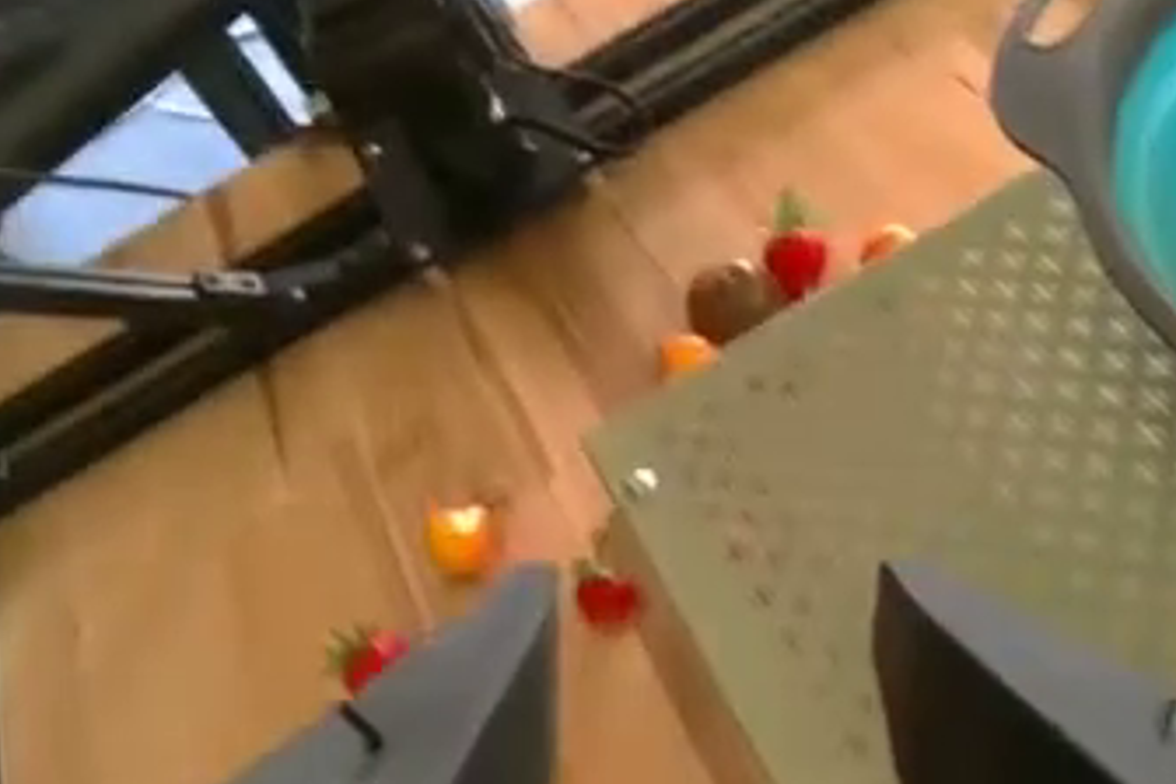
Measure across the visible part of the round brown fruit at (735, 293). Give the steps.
True size ≈ 4.6 cm
Edges: (687, 324), (768, 273)
Apparent size = √((768 − 687)² + (324 − 273)²) = 96 px
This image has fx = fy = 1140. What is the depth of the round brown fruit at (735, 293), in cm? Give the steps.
Distance = focal length × true size / apparent size = 1140 × 4.6 / 96 = 54.6 cm
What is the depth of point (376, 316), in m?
0.66
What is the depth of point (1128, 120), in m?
0.27
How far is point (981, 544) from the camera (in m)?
0.30
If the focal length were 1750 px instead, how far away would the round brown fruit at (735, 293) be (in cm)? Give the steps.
Distance = focal length × true size / apparent size = 1750 × 4.6 / 96 = 83.9 cm
